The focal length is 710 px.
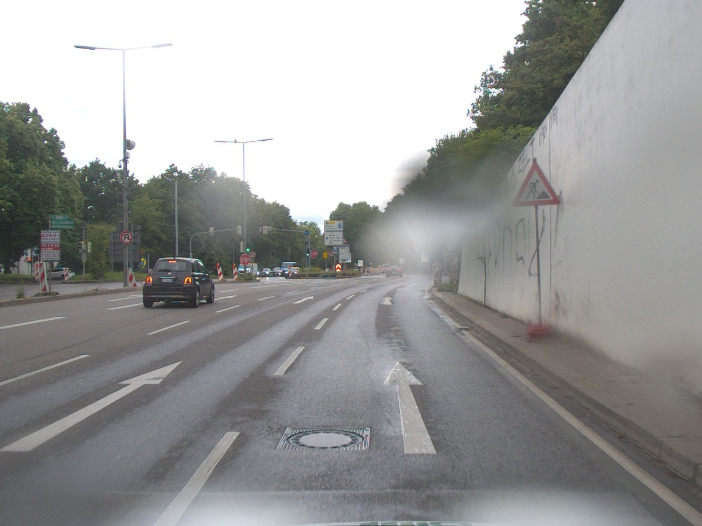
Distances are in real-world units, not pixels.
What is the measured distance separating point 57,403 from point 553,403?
5262 millimetres

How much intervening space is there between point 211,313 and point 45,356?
845cm

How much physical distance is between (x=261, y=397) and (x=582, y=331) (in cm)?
551

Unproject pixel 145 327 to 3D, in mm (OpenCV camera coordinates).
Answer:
(-4447, 1334, 15504)

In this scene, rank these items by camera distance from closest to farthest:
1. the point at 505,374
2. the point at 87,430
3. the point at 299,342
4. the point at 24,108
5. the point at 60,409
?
the point at 87,430 < the point at 60,409 < the point at 505,374 < the point at 299,342 < the point at 24,108

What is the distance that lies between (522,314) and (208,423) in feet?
33.7

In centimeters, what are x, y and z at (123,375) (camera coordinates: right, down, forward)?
(-295, 139, 929)

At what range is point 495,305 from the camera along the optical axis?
19212mm

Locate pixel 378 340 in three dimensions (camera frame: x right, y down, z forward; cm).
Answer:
(52, 138, 1327)

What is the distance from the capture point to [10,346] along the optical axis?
1219 centimetres

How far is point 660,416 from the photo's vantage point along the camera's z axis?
624cm

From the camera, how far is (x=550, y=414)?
6.97 metres

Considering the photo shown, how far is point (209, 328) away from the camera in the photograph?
1532cm

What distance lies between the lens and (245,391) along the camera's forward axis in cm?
829

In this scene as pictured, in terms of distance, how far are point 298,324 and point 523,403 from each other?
372 inches

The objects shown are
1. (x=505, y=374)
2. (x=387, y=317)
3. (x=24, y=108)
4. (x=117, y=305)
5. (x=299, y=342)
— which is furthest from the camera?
(x=24, y=108)

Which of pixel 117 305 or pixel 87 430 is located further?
pixel 117 305

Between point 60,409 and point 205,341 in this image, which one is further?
point 205,341

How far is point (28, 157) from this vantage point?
7126 centimetres

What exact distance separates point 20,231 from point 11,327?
5709cm

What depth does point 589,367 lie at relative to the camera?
29.2ft

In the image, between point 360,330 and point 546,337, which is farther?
point 360,330

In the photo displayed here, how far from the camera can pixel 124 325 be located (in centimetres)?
1602
